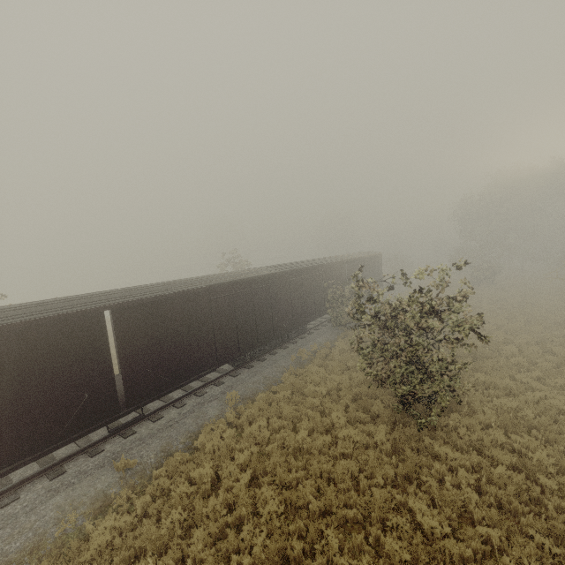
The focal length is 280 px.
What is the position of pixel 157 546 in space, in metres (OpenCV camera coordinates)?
(-2.87, 6.08, 6.50)

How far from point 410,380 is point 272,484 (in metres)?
5.48

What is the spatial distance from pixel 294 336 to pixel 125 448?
1078 centimetres

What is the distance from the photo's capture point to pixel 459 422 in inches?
390

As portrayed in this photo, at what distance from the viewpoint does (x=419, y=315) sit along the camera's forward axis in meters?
8.73

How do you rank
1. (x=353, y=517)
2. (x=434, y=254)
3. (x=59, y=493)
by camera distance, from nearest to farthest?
(x=353, y=517) → (x=59, y=493) → (x=434, y=254)

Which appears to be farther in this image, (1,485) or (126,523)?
(1,485)

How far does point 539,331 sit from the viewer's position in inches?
680

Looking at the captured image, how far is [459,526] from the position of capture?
653cm

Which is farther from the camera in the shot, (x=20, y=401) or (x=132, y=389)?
(x=132, y=389)

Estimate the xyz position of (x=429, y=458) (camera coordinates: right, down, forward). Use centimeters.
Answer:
(422, 506, 812)

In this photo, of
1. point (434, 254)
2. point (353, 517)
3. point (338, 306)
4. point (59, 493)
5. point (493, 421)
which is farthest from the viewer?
point (434, 254)

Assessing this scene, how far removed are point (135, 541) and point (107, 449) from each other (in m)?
3.90

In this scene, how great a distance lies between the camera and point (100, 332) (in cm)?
863

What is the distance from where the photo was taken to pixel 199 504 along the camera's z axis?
7023 millimetres

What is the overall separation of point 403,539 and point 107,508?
7.47 m

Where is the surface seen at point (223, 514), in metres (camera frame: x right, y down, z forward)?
(-1.52, 6.01, 7.32)

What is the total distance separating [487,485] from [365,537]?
132 inches

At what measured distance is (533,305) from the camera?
908 inches

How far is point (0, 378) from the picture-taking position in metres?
6.91

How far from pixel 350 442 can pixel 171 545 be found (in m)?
5.57

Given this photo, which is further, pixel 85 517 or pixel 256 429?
pixel 256 429
